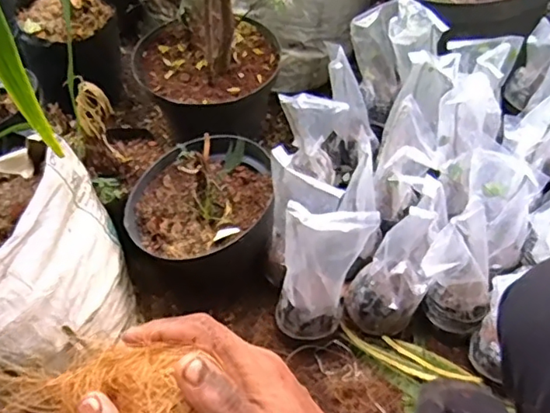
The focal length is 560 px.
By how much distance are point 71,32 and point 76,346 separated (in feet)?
2.222

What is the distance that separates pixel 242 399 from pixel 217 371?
18 millimetres

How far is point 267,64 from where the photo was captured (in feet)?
3.483

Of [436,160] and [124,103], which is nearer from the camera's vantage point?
[436,160]

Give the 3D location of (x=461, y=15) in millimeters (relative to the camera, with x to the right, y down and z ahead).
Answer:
(353, -360, 1061)

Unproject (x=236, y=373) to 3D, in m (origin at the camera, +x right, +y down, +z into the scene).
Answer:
(-0.020, 0.088, 0.297)

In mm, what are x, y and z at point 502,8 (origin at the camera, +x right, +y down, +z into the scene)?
(417, -363, 1030)

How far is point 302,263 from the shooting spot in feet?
2.352

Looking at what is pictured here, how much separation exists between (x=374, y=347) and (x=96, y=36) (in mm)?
831

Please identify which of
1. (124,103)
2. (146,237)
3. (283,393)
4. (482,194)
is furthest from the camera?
(124,103)

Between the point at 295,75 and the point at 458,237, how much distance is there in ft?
2.107

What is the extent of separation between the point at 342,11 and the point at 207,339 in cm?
98.2

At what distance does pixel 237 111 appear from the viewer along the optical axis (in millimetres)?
1121

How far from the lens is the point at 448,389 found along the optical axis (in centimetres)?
75.9

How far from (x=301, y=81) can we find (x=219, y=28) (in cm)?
29.1

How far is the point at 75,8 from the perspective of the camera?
1.172 metres

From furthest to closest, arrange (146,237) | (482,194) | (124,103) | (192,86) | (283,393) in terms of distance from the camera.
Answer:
(124,103) > (192,86) > (146,237) > (482,194) > (283,393)

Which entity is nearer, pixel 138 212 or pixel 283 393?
pixel 283 393

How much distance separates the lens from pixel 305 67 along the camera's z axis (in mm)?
1218

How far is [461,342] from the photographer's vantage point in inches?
32.82

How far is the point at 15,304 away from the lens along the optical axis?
0.682m

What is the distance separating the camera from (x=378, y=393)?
2.549 feet
